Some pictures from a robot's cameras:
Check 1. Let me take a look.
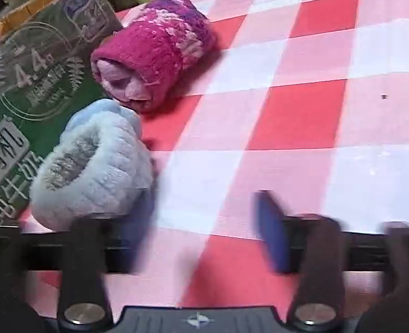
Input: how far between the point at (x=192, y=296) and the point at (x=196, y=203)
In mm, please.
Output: 62 millimeters
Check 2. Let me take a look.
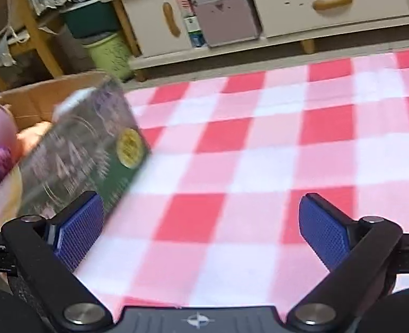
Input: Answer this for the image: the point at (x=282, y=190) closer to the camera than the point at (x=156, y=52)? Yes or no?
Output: yes
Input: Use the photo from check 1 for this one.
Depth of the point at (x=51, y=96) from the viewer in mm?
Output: 288 millimeters
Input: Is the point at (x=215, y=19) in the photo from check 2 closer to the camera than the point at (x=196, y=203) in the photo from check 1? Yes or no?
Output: no
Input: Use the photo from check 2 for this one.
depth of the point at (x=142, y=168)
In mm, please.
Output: 403 millimeters
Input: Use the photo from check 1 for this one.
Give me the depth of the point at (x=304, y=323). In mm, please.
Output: 60 millimeters
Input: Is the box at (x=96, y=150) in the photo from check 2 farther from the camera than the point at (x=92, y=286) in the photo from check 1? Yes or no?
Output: yes
